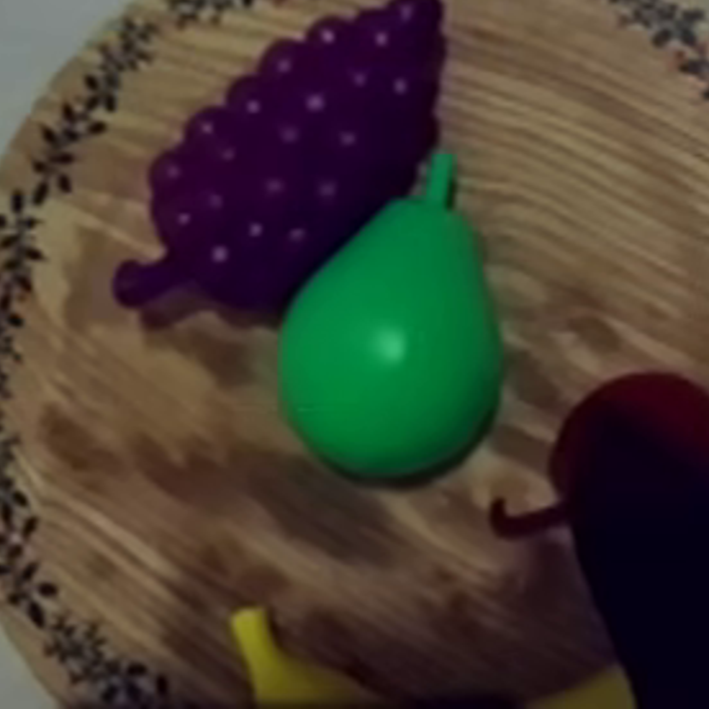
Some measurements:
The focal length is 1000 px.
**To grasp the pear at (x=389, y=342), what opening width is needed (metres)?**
0.062 metres

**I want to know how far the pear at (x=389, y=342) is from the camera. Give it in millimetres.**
266 millimetres

